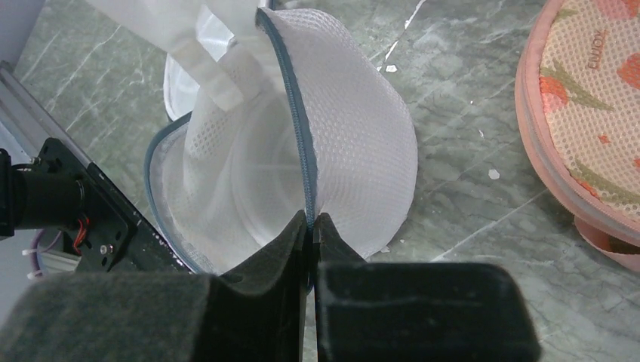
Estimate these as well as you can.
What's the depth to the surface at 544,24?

19.0 cm.

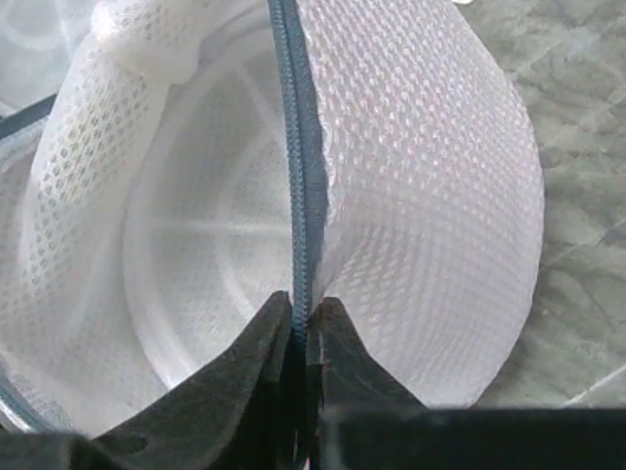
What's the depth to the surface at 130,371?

22.8 cm.

